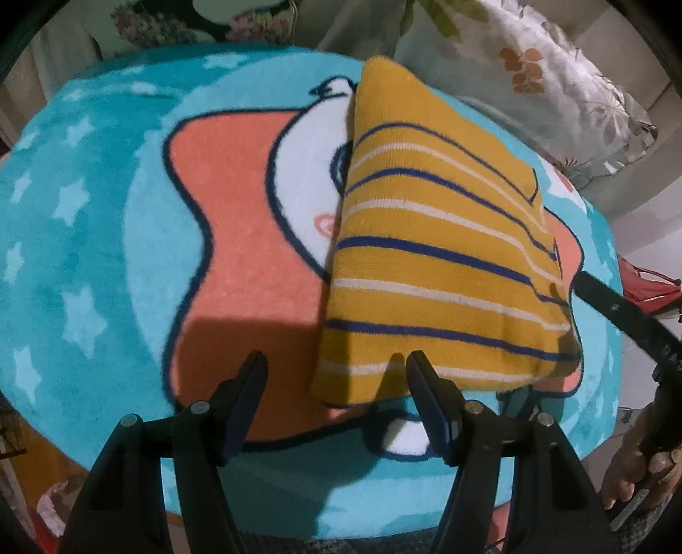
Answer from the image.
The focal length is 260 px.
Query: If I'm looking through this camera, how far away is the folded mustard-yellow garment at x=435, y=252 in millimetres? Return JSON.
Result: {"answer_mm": 129}
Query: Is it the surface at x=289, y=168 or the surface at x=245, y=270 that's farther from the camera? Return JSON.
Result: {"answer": "surface at x=289, y=168"}
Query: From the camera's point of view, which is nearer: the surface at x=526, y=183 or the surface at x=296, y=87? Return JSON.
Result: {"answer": "surface at x=526, y=183"}
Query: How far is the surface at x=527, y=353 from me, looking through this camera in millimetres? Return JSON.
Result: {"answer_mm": 133}
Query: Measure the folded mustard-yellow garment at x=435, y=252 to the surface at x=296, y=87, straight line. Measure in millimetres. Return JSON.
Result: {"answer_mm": 226}
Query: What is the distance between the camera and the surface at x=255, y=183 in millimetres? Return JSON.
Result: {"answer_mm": 175}
